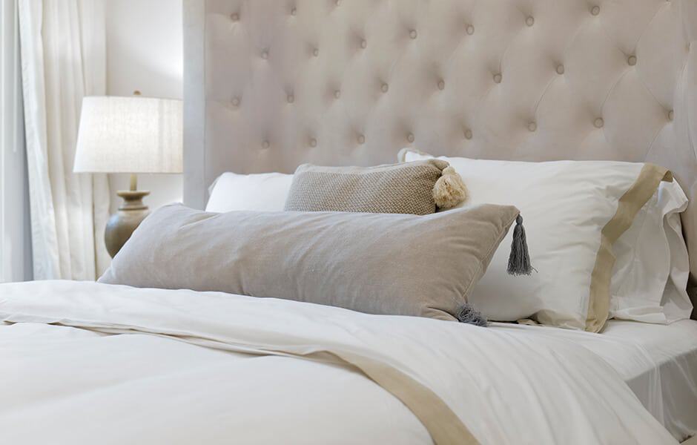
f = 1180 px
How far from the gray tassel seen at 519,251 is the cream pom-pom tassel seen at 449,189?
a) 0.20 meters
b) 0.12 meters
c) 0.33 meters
c
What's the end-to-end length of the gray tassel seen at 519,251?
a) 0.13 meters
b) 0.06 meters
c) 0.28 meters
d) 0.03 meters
a
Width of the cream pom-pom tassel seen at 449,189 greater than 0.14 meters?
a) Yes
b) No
b
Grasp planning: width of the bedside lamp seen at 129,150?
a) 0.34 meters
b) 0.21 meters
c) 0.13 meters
a
